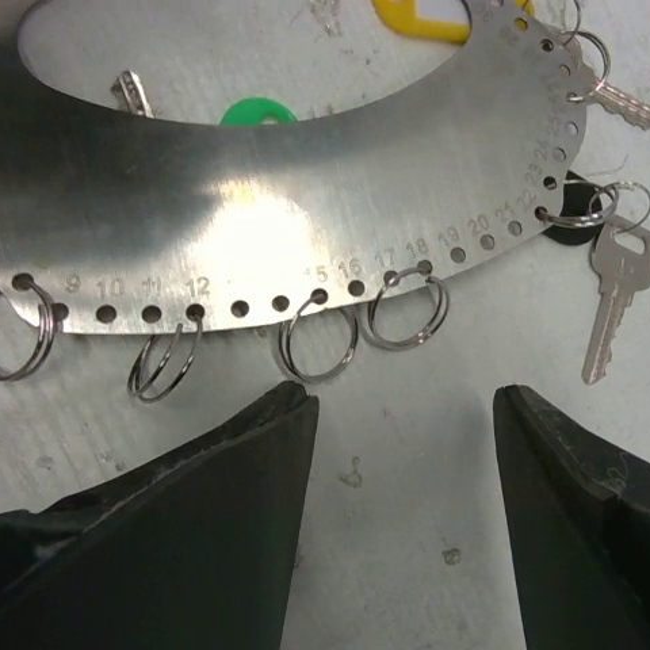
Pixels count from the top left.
A curtain drawn across the picture starting from the left side would cover which first, the yellow tag located at (444, 27) or the silver key located at (623, 267)?
Answer:
the yellow tag
Reading the photo as a north-up map, which of the silver key located at (623, 267) or the yellow tag located at (444, 27) would you reach first when walking in from its southern edge?
Answer:
the silver key
Which half of the photo, right or left, would you crop off to get rid of the yellow tag located at (444, 27)?
Answer:
right
Sweeping a ruler's edge bottom-to-top across the picture, which object does it meet first, the yellow tag located at (444, 27) or the silver key located at (623, 267)?
Answer:
the silver key
